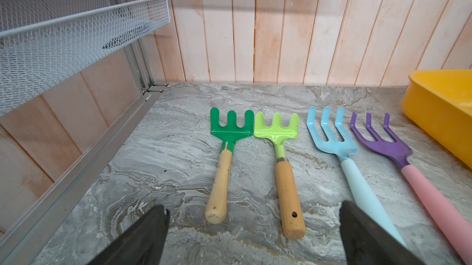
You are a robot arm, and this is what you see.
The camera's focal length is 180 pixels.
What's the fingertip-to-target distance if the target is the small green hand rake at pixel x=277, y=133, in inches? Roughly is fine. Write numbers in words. eight inches
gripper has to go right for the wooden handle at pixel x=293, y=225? yes
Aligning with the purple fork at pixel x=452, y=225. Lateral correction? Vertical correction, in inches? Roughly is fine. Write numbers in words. right: eight inches; down: four inches
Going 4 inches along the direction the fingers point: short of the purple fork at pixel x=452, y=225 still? no
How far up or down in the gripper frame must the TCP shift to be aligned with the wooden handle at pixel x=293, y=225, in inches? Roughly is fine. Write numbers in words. down: three inches
